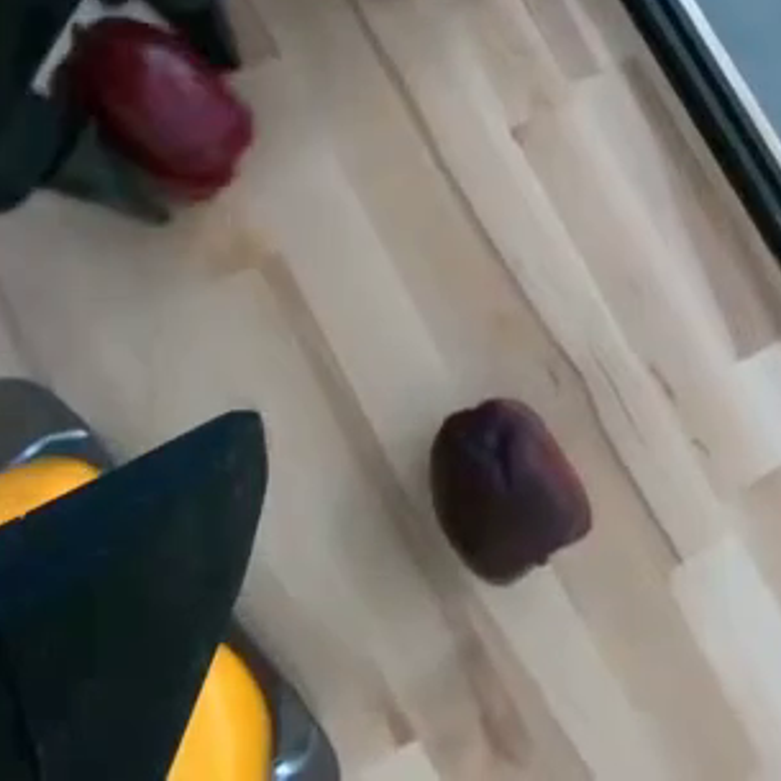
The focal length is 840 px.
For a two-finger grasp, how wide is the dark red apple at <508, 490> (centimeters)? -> 6.0 cm
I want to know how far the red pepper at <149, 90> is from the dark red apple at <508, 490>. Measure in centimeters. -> 20.2 cm
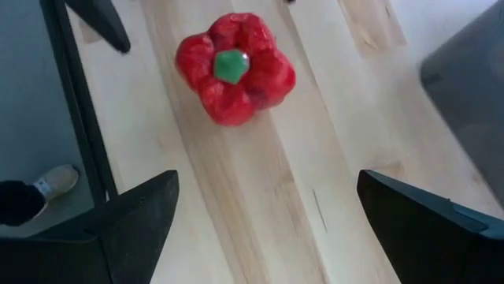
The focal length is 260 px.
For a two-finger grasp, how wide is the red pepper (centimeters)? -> 5.5 cm
